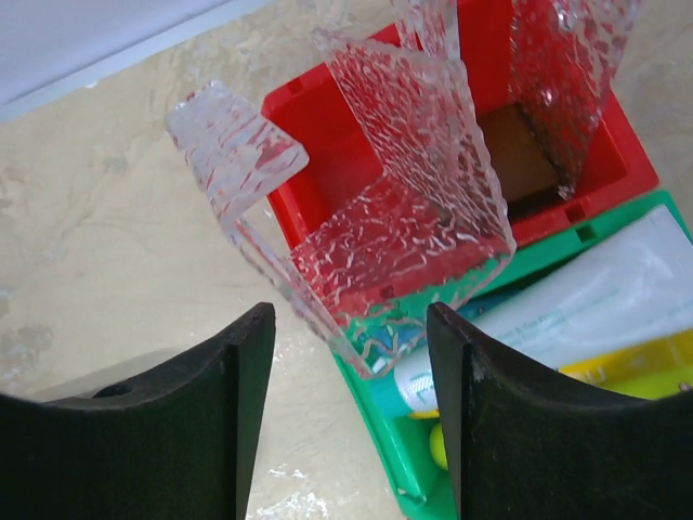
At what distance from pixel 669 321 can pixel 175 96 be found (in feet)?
1.092

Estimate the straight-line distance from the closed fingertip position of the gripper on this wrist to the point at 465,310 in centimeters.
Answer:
7.6

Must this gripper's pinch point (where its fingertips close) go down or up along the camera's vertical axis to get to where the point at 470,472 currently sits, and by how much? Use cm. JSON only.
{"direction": "down", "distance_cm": 3.0}

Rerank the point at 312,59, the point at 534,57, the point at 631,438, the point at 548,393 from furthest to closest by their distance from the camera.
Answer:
the point at 312,59, the point at 534,57, the point at 548,393, the point at 631,438

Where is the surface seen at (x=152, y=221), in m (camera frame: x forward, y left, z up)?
(0.323, 0.154, 0.034)

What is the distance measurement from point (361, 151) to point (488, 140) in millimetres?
79

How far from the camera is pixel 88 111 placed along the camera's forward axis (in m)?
0.335

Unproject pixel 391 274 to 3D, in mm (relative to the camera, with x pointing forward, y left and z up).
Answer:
(205, -18, -4)

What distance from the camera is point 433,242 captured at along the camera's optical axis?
0.201 m

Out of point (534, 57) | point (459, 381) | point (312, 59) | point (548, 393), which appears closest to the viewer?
point (548, 393)

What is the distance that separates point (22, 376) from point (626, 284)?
0.446 meters

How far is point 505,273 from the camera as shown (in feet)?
0.614

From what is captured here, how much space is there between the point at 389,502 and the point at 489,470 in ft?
0.771

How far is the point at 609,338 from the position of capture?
0.178m

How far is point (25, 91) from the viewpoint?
350 millimetres

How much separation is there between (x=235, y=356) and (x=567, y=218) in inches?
5.94

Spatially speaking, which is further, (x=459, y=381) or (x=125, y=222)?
(x=125, y=222)

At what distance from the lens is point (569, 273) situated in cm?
17.8

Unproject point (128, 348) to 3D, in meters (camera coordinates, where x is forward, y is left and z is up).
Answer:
(0.332, 0.177, -0.065)

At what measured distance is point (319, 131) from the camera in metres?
0.251

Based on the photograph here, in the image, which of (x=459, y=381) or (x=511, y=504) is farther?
(x=459, y=381)

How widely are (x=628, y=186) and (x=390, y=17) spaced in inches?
7.31

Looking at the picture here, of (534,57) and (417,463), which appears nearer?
(534,57)

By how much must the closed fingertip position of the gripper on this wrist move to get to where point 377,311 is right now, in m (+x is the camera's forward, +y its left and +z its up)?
(0.050, -0.012, -0.006)

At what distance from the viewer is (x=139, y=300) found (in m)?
0.328

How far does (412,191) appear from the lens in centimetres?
21.8

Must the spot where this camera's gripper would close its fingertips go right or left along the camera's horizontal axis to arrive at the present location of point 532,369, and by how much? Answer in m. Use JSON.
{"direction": "right", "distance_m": 0.038}
